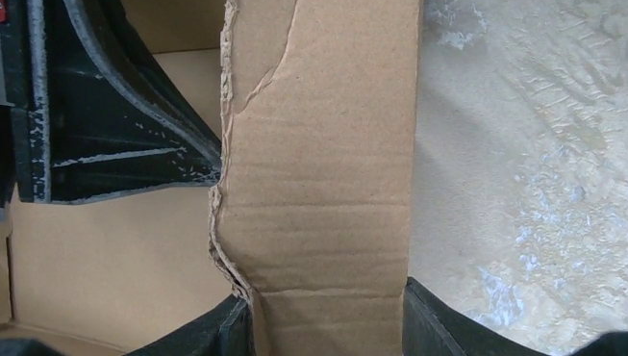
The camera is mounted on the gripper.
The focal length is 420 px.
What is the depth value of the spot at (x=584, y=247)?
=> 0.192 meters
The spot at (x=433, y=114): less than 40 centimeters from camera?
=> Yes
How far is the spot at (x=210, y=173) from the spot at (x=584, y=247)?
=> 0.185 meters
